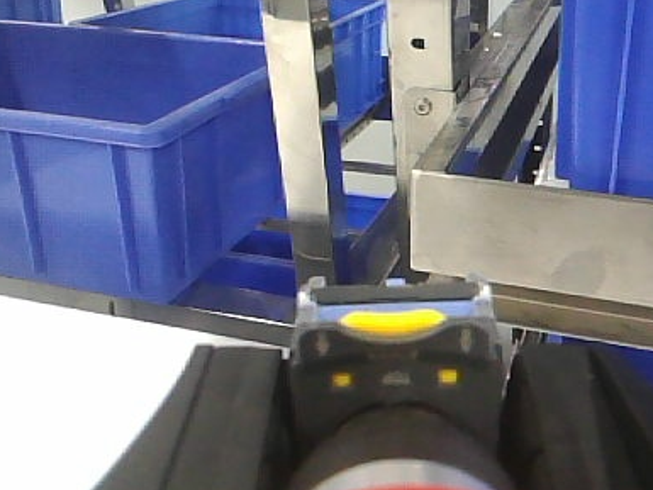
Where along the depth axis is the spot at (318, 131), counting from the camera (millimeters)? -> ~632 mm
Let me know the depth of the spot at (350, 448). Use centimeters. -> ~10.0 cm
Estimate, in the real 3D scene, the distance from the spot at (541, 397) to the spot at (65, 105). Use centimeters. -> ~109.7 cm
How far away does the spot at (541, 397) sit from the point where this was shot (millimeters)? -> ~107 mm
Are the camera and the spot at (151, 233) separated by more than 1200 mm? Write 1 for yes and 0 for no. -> 0
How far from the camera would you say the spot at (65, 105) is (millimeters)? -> ~1122 mm
